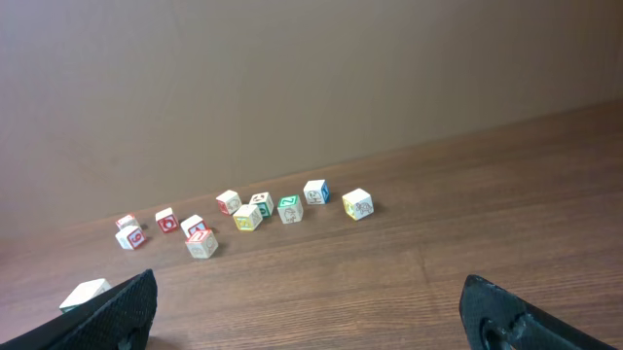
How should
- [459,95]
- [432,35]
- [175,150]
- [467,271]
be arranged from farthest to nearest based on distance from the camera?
1. [175,150]
2. [459,95]
3. [432,35]
4. [467,271]

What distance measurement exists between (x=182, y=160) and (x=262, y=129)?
182 mm

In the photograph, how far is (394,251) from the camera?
0.370m

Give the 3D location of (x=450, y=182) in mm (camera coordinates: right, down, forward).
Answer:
(210, 12, 467)

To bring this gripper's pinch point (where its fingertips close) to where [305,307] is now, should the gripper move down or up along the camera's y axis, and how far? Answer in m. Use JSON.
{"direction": "down", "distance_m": 0.105}

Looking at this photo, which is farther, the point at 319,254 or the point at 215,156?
the point at 215,156

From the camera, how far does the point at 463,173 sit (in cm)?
47.9

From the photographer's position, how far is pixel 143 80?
0.575 meters

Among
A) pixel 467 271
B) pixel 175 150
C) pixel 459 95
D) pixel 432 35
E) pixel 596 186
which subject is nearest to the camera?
pixel 467 271

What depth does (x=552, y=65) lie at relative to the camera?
1.782 feet

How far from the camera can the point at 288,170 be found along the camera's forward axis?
64.9cm

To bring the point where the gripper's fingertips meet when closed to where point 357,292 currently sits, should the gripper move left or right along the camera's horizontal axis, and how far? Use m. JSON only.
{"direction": "right", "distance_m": 0.052}

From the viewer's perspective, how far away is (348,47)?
21.30 inches

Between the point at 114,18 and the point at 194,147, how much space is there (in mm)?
254

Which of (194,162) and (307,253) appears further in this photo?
(194,162)

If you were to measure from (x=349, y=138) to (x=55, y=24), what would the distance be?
554 millimetres

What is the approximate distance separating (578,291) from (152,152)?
67.8 cm

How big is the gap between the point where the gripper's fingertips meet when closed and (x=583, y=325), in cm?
27.2

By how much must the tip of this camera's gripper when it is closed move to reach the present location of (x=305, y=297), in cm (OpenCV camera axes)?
(-0.3, 9.9, 24.9)

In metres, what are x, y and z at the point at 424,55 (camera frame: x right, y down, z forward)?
(0.201, -0.205, 0.543)

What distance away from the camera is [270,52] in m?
0.548

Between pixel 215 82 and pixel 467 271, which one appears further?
pixel 215 82

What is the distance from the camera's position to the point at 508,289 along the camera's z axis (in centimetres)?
28.7

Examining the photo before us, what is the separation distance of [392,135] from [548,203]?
28.9 centimetres

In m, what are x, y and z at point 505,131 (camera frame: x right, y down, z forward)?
(0.357, -0.077, 0.567)

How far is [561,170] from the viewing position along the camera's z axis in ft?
1.387

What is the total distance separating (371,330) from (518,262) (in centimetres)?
16.2
